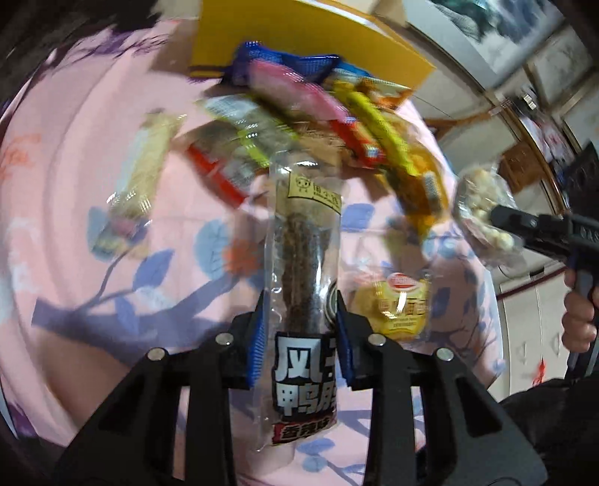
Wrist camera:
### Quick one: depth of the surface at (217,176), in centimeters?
I'd say 16.0 centimeters.

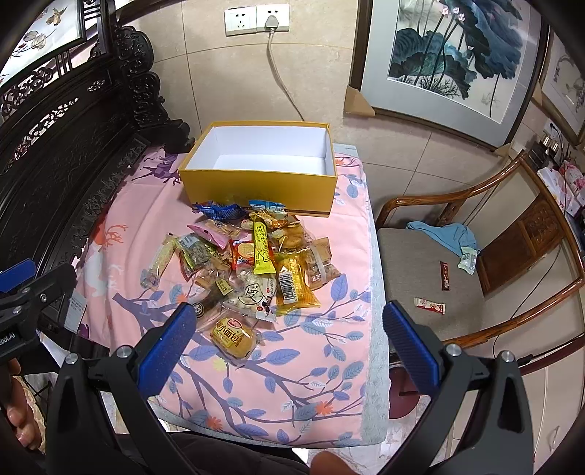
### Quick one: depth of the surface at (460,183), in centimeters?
I'd say 75.3 centimeters.

